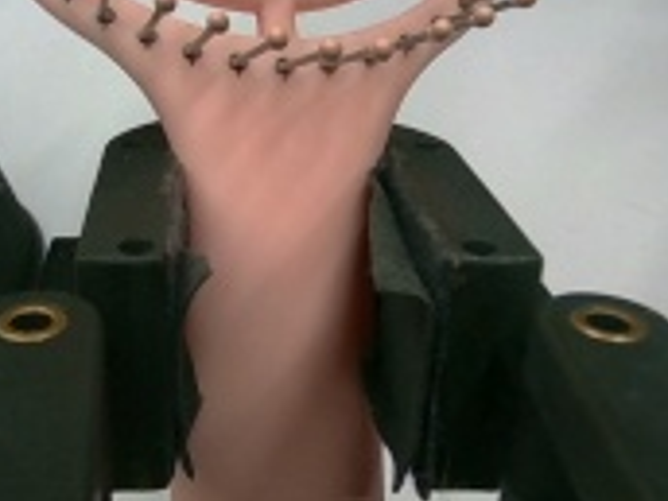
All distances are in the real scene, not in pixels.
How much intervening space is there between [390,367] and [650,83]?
0.214 meters

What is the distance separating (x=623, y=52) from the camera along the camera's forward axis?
286mm

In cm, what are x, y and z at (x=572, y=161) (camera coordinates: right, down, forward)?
(6.9, -2.6, 25.8)

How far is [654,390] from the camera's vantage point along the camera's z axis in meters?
0.070

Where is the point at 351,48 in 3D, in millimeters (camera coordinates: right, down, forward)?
(2, -23, 98)

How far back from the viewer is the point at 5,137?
29.4 cm

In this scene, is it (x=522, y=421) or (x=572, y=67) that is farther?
(x=572, y=67)

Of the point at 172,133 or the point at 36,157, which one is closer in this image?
the point at 172,133

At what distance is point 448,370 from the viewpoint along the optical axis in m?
0.081

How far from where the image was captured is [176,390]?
0.081 m

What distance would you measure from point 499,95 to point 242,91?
0.195 meters

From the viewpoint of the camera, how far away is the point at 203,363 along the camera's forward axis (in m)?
0.099

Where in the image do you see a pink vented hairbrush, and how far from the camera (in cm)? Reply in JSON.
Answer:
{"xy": [277, 328], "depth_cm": 9.8}

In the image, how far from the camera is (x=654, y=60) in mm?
282

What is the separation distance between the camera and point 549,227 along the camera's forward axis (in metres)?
0.242

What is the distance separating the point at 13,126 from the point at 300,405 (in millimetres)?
239
